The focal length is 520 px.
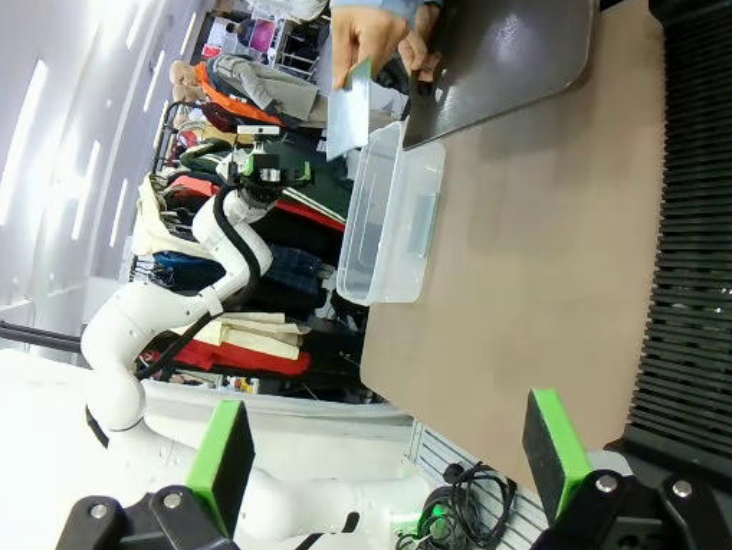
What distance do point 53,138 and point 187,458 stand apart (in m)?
3.840

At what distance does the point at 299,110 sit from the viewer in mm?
3270

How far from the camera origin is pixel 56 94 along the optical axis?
134.17 inches

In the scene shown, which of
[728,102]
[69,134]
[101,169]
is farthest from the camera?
[101,169]

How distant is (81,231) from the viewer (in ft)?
17.059

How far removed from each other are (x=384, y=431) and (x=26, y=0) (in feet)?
10.269

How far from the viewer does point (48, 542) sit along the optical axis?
163.2 cm

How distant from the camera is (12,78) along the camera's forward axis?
2.470 metres

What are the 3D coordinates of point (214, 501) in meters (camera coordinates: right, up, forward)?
(-0.033, -0.049, 0.102)

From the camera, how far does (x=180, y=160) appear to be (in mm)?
1964

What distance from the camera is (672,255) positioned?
1.320ft

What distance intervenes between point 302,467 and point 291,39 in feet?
20.436

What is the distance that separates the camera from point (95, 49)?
4.070 metres

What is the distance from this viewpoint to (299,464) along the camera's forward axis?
198.7cm

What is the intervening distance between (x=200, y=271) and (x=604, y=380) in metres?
1.797

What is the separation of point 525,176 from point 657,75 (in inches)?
9.67

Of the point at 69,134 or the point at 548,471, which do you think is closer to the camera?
the point at 548,471

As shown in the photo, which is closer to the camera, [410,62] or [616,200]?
[616,200]

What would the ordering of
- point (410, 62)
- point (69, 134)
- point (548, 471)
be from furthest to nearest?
1. point (69, 134)
2. point (410, 62)
3. point (548, 471)

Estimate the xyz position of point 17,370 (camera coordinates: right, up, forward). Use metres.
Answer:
(-1.436, -0.404, 1.779)

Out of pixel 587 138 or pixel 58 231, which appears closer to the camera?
pixel 587 138

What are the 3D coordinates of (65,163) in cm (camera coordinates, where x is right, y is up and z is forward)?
(-274.6, 99.2, 410.2)

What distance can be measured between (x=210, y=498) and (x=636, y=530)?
89 mm
